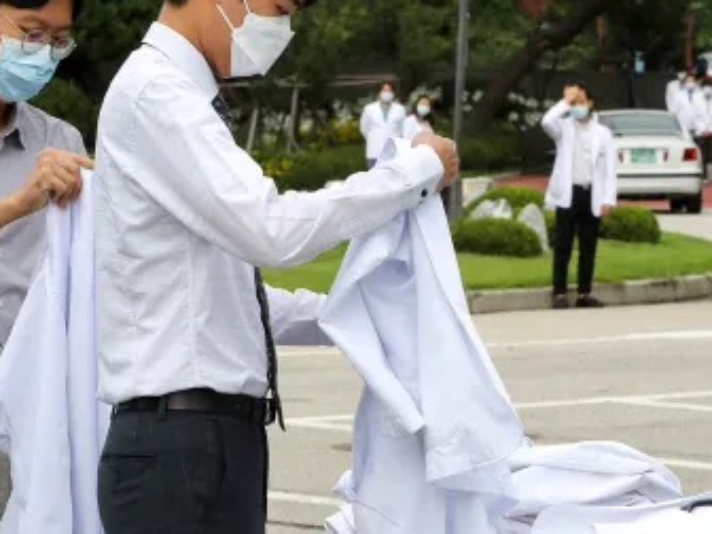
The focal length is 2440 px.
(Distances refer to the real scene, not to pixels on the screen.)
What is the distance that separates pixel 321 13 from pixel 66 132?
122ft

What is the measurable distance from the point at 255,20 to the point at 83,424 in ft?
2.83

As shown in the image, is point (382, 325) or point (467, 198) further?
point (467, 198)

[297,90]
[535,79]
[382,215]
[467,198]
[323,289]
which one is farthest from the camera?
[535,79]

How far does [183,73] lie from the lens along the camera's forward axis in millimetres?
4155

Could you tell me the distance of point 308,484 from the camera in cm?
1128

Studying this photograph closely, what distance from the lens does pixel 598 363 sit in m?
16.8

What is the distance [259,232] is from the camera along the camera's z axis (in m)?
3.97

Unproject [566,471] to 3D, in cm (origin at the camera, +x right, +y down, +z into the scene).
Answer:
(45, 43, 516)

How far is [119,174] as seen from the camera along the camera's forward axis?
13.7 feet

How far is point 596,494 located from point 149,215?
4.55ft

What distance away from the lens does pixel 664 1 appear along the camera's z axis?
196 feet

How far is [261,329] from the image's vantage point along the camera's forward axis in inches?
167

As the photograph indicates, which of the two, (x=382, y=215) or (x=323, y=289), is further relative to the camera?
(x=323, y=289)

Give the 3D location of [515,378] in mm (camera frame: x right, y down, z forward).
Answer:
(1029, 716, 15734)

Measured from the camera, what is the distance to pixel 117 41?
81.8 ft

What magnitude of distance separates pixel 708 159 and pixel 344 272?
42291 millimetres

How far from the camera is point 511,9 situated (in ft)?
171

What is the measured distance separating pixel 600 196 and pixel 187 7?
1735cm

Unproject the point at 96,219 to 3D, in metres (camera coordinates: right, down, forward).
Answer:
(-0.46, -0.08, 4.28)

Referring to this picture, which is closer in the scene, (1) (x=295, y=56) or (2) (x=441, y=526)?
(2) (x=441, y=526)

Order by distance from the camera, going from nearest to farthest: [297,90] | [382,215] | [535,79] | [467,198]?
[382,215] < [467,198] < [297,90] < [535,79]

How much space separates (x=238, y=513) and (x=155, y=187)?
0.57 metres
